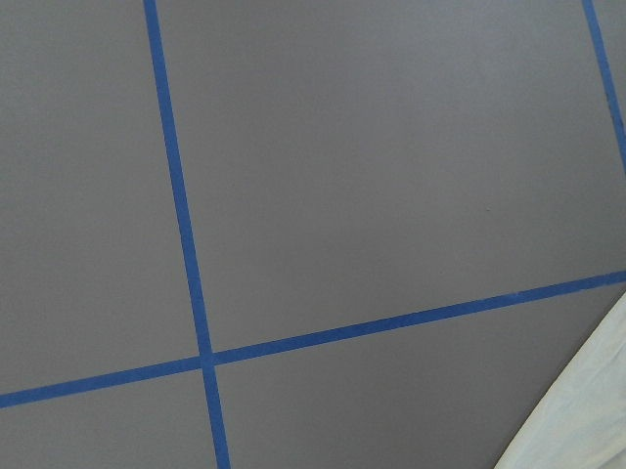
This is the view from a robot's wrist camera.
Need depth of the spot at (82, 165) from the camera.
The camera is 14 inches from the spot at (82, 165).
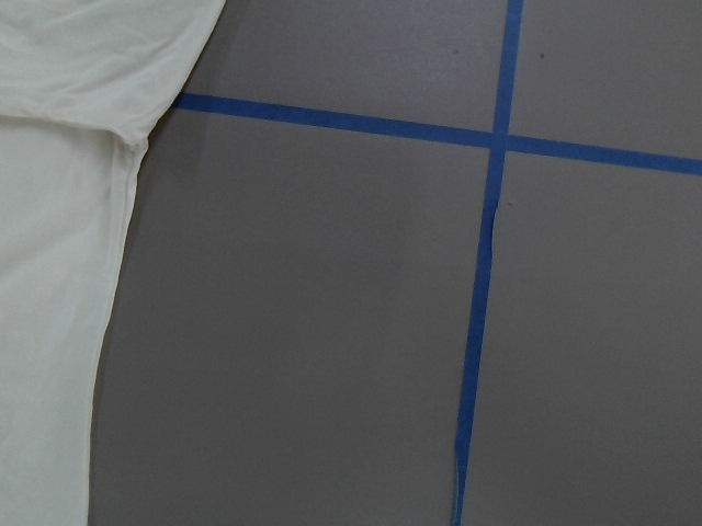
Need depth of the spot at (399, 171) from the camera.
The camera is 12 inches from the spot at (399, 171).
